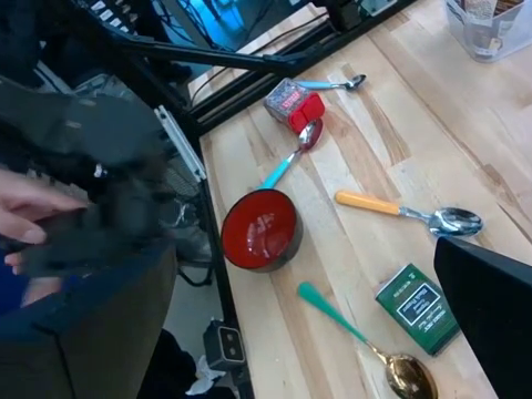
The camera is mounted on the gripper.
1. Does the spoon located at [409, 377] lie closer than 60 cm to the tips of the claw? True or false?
true
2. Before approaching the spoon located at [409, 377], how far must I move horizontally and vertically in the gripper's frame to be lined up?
11.9 cm to the right; 24.1 cm down
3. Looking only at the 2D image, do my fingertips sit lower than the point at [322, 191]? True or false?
true
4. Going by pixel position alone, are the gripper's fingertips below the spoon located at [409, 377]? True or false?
false
